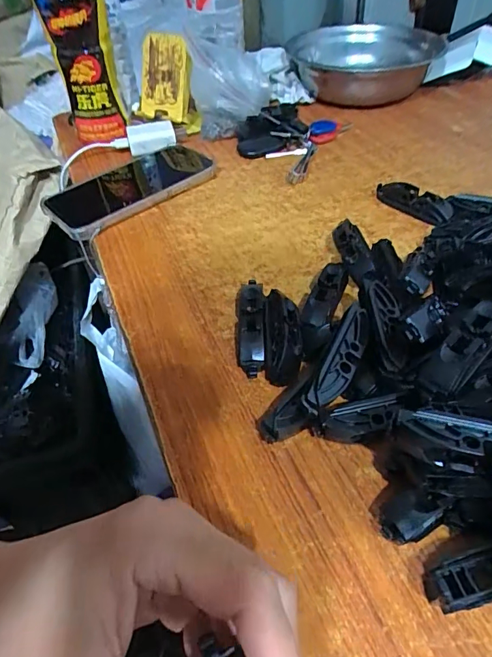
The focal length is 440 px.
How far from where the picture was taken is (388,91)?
536mm

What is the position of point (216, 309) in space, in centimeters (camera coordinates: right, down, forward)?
(-2.2, -1.4, 32.5)

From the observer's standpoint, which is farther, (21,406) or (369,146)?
(21,406)

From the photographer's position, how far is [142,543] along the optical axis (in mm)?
129

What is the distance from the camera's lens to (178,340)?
12.04 inches

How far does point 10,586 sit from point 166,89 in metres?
0.53

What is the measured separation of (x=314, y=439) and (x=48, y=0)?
47.9cm

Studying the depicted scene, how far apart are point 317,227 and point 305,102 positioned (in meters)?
0.27

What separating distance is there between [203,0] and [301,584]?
588 millimetres

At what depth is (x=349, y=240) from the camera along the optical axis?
338mm

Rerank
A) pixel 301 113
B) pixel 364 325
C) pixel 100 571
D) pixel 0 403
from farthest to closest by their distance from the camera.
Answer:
pixel 0 403, pixel 301 113, pixel 364 325, pixel 100 571

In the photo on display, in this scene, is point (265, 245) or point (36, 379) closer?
point (265, 245)

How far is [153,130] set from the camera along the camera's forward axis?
514 mm

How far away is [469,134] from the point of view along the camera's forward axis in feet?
1.59

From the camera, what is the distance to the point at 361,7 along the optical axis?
123.5cm

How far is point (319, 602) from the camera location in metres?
0.19

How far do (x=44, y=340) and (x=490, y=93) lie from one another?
30.06 inches

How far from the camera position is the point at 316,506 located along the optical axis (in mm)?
222

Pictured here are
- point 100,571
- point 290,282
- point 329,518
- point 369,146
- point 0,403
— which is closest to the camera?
point 100,571

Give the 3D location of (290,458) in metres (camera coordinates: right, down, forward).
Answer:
(0.025, 0.071, 0.242)

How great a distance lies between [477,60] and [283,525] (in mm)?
624

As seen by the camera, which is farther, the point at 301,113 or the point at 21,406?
the point at 21,406

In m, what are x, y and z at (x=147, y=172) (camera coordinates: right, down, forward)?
(-0.153, -0.242, 0.684)
